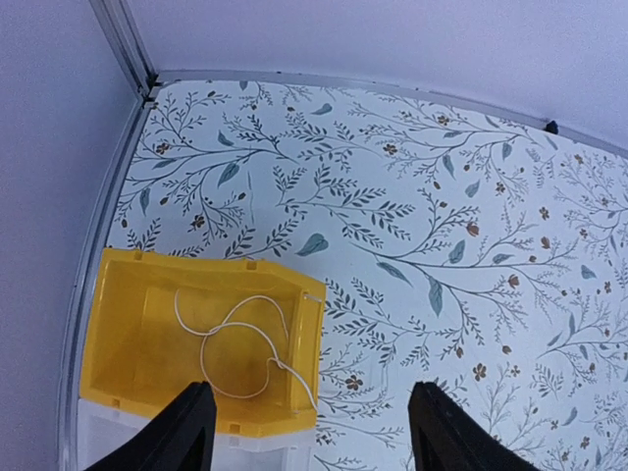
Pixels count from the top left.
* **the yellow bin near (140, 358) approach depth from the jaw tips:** 12.8 cm
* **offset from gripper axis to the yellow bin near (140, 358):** left by 15.9 cm; down by 13.5 cm
